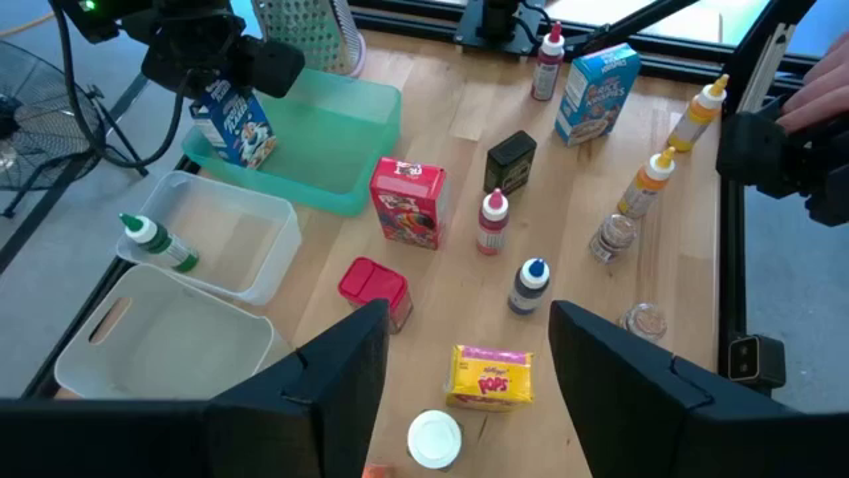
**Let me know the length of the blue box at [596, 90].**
13.4 cm.

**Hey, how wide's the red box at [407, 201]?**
8.1 cm.

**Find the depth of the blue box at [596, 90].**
52.5 cm.

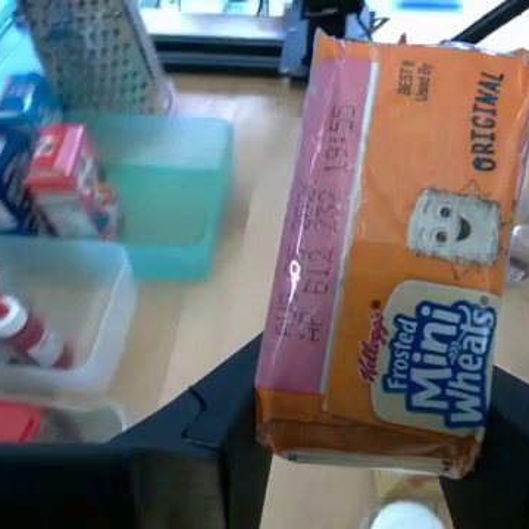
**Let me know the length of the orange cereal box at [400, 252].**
6.8 cm.

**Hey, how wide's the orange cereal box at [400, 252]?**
3.5 cm.

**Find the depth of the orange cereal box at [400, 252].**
7.3 cm.

